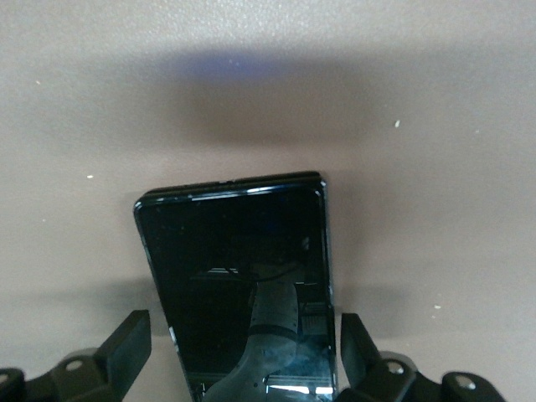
Aligning with the phone at pixel (237,250). Lateral correction? Vertical correction?
Options: 0.2 cm to the left / 4.5 cm down | 0.2 cm to the left / 4.5 cm up
0.2 cm to the left / 4.5 cm up

